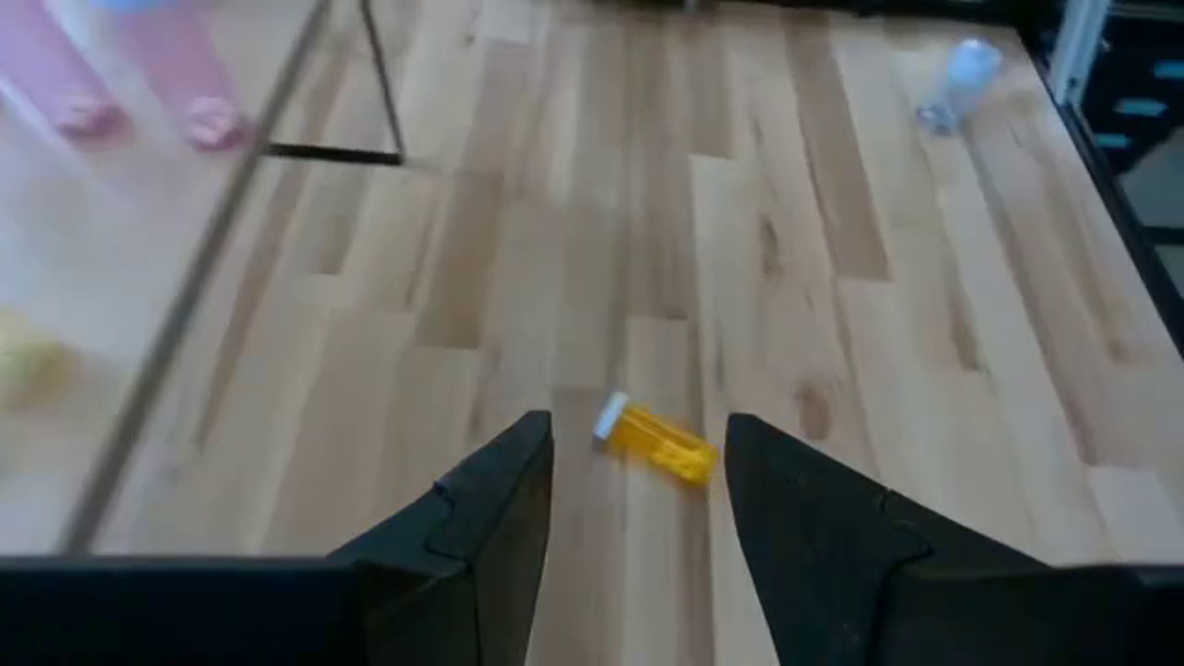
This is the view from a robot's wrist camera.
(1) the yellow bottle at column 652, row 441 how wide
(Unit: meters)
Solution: 0.025 meters
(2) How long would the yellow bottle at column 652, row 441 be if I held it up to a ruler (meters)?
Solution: 0.068 meters
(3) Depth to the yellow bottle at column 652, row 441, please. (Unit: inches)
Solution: 12.6 inches
